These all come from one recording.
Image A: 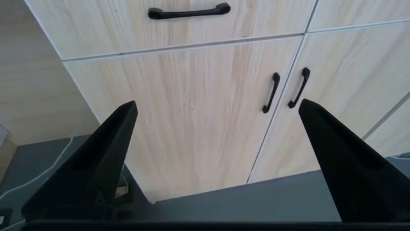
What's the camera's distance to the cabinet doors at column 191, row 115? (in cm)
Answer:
54.4
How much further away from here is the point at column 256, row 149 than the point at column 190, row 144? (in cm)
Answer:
13.1
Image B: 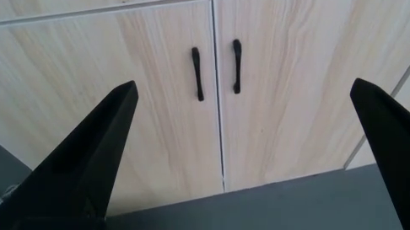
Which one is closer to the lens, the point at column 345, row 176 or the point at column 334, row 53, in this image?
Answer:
point at column 334, row 53
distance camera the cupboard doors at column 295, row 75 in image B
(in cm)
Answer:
56.8
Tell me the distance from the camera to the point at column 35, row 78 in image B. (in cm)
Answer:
46.7
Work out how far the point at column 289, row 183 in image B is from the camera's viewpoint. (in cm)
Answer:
102.6
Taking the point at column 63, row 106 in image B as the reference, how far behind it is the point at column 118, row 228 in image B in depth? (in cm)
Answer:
48.5
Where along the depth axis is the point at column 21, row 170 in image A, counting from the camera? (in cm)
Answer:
109.6
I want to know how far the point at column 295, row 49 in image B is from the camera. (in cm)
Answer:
51.2
